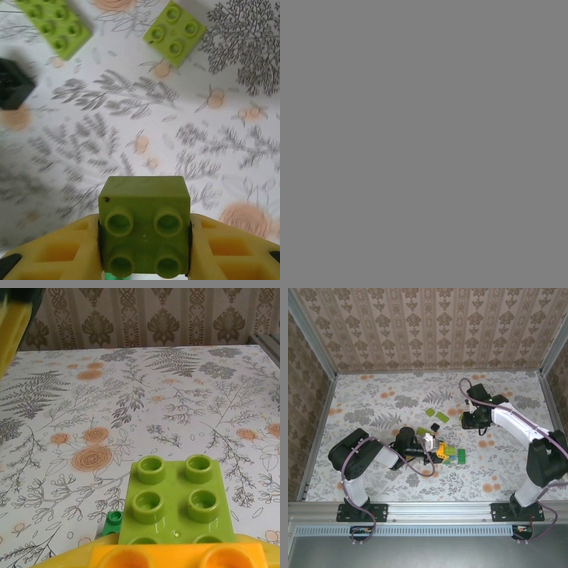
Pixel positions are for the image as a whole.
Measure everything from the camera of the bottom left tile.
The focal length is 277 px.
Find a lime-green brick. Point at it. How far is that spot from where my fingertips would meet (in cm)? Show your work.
Where the fingertips would meet: at (177, 549), depth ≈ 9.4 cm
Lime-green brick: at (176, 498), depth ≈ 8.5 cm
Forward = object depth - fingertip depth = 8.5 - 9.4 = -0.9 cm
Right of the fingertips ≈ -0.1 cm
Down from the fingertips ≈ -1.9 cm
Straight-line distance = √(forward² + right² + down²) = √((-0.9)² + (-0.1)² + (-1.9)²) = 2.1 cm
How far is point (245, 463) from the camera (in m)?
0.260
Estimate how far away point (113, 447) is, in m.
0.285
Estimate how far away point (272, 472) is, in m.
0.249
